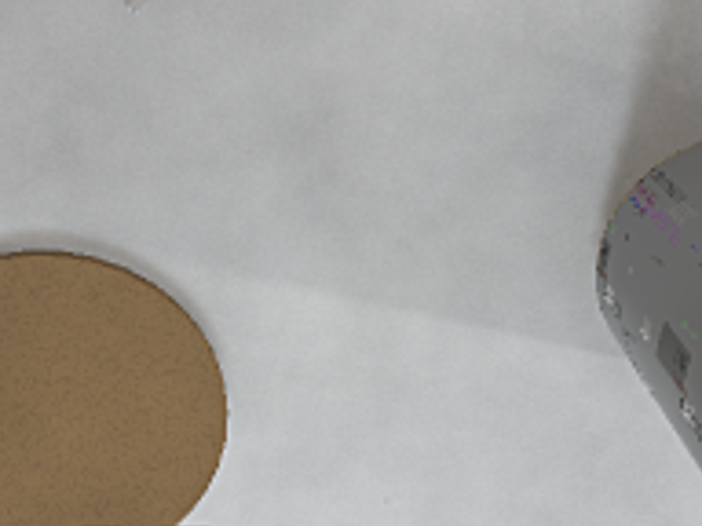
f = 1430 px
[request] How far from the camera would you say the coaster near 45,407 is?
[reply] 397 millimeters.
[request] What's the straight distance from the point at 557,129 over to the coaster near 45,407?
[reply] 159 millimeters.
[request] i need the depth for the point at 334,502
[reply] 427 millimeters.
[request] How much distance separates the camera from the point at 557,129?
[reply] 388 millimeters.
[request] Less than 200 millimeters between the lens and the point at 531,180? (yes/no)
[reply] No.
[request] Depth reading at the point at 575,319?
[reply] 412 millimeters.
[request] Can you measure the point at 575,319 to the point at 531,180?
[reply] 45 millimeters.
